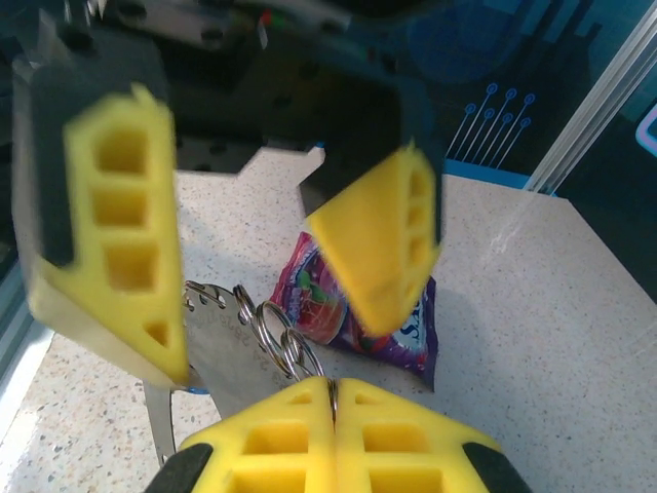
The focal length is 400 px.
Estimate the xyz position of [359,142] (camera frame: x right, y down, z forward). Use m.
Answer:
(0.011, -0.040, 0.148)

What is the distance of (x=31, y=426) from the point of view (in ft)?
0.826

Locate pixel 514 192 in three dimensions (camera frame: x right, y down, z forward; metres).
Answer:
(0.320, -0.101, 0.693)

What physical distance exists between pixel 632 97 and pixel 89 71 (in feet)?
2.622

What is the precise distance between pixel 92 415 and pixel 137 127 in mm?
259

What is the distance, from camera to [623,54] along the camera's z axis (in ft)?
2.022

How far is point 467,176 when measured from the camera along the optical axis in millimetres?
715

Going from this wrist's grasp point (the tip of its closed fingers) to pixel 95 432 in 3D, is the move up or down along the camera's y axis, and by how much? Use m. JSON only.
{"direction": "down", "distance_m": 0.084}

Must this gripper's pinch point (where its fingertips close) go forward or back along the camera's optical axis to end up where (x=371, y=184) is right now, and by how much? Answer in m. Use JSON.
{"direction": "forward", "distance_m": 0.051}

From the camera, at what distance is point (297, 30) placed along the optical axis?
0.375 ft

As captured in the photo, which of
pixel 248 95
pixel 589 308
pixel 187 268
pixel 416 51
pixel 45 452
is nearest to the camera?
pixel 248 95

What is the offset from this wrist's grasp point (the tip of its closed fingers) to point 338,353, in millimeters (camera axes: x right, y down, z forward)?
(6, 56, 262)

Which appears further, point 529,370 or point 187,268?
point 529,370

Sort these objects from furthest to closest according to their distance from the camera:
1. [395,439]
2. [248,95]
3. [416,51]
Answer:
[416,51] > [248,95] > [395,439]

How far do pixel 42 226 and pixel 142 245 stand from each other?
1.7 centimetres

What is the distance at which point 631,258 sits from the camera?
1.968 ft

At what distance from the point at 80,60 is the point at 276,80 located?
0.053m

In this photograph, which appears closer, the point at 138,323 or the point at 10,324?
the point at 138,323

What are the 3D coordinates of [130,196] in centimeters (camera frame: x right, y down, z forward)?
(-4.0, -1.1, 8.1)

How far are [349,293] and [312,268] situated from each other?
8.97 inches

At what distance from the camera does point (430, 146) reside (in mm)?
146

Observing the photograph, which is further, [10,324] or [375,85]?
[10,324]

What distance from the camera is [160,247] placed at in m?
0.084

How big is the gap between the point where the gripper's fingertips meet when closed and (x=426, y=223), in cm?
7.4

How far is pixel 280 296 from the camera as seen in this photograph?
0.364 metres

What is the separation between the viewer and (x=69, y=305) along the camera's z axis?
74mm

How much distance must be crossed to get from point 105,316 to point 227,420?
3.1 cm
